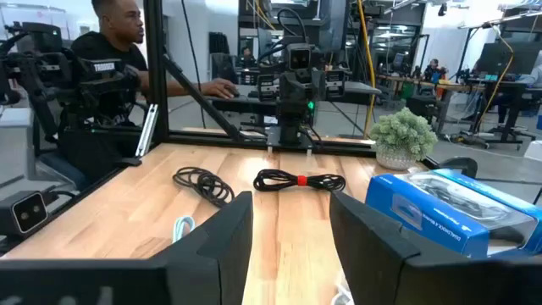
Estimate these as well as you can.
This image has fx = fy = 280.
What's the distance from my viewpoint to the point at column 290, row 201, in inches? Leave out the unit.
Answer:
19.7
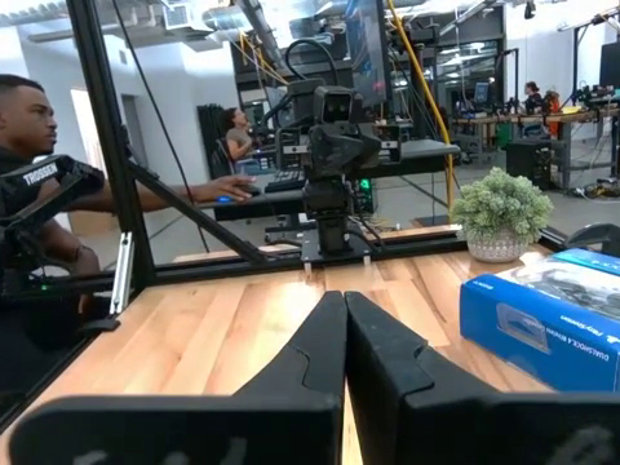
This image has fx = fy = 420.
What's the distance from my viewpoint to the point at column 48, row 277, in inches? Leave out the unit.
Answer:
33.4
